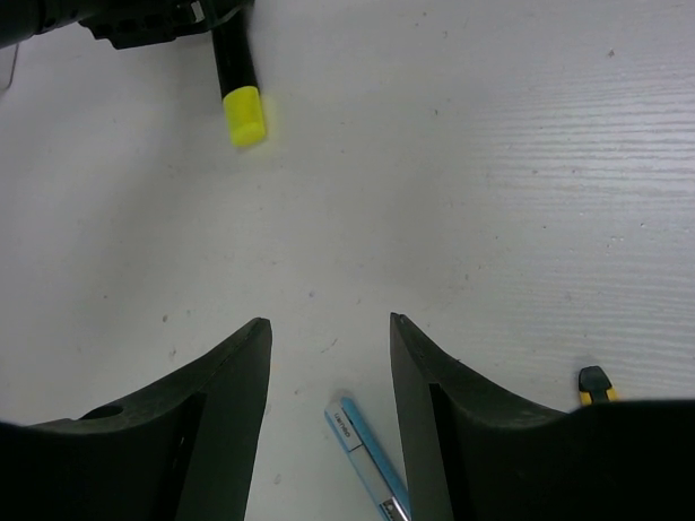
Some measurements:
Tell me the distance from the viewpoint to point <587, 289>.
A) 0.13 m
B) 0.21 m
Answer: B
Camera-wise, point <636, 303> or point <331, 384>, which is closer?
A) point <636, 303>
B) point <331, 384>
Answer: A
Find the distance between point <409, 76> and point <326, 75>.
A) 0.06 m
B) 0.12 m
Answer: A
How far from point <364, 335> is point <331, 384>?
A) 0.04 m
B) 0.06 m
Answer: A
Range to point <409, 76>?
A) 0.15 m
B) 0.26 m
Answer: B
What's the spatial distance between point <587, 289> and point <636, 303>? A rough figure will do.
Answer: 0.02 m.
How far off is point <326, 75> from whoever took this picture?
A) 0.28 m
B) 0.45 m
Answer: A
